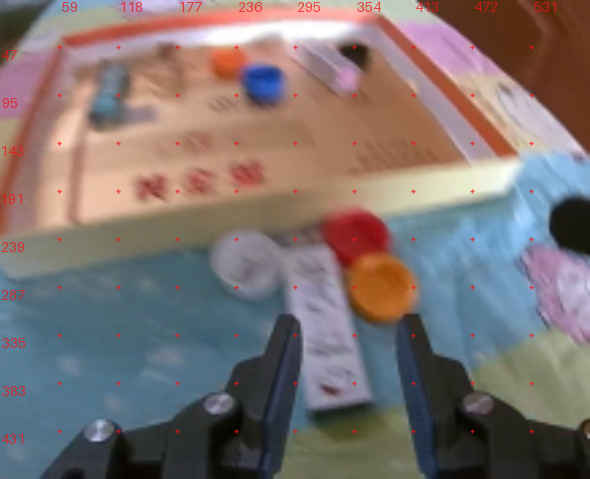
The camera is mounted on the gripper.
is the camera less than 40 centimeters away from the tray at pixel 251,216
yes

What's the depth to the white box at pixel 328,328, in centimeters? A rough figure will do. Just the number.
16

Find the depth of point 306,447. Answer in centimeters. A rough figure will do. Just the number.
14

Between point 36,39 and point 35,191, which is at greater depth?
point 36,39

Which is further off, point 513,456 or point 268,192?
point 268,192

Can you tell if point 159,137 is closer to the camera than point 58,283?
no

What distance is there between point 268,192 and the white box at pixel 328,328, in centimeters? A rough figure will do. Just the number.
7

